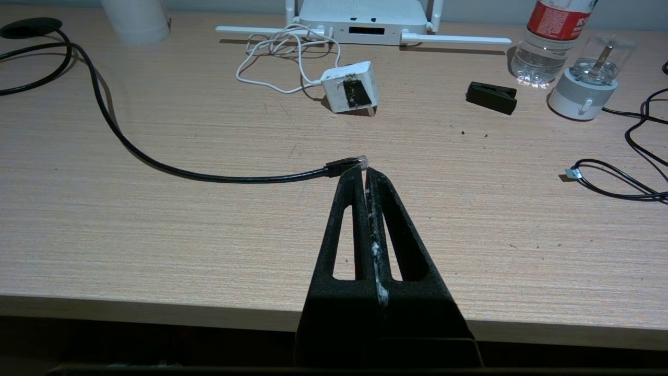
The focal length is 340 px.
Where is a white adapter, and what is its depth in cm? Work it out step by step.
Pixel: (348, 80)
Endpoints: (326, 97), (376, 86)
Size in the image = sqrt((376 - 326)^2 + (97 - 86)^2) = 51 px
Actual size ≈ 6.1 cm
Distance from the camera = focal length * actual size / size in the image = 340 * 6.1 / 51 = 40.7 cm
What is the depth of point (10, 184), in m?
0.33
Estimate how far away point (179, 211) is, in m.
0.31
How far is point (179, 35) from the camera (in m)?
0.57
